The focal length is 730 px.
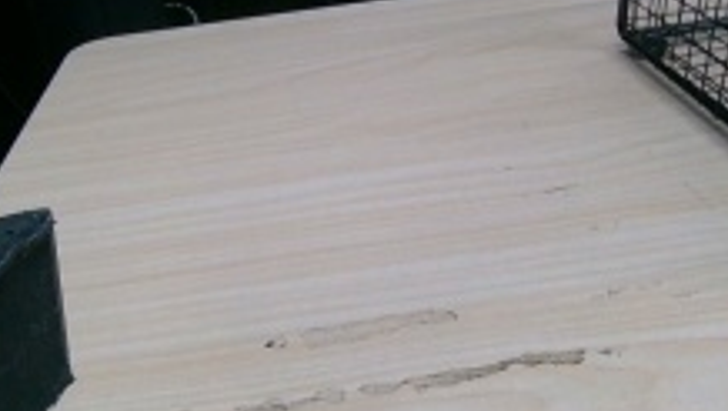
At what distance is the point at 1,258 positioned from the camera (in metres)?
0.072

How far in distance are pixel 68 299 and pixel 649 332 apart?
189mm

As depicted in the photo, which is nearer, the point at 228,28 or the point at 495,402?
the point at 495,402

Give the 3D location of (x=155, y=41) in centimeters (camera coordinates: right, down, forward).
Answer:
(-13.6, -10.7, 46.7)

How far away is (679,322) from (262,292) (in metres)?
0.128

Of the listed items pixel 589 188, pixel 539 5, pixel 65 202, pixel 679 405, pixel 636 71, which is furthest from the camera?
pixel 539 5

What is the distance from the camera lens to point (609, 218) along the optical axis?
0.258 meters

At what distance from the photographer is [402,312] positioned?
22.7 centimetres

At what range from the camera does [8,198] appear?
31.8cm

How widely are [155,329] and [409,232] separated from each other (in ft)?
0.308

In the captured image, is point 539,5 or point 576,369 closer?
point 576,369

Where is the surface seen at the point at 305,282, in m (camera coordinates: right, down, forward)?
(-0.020, 0.026, 0.244)

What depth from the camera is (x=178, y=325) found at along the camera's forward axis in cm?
23.2

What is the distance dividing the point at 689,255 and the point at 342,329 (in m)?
0.115

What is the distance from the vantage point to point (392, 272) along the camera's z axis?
0.802ft

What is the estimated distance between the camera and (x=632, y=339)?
0.679 feet

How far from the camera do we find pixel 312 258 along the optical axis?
0.841ft

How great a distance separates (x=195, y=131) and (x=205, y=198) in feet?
0.213

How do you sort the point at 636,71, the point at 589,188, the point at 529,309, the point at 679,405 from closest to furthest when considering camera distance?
the point at 679,405, the point at 529,309, the point at 589,188, the point at 636,71

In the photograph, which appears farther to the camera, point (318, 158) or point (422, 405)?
point (318, 158)

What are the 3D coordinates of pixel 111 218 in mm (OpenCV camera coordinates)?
(-103, 5, 292)

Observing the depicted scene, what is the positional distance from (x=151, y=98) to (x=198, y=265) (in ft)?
0.546

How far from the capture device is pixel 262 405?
19.9cm
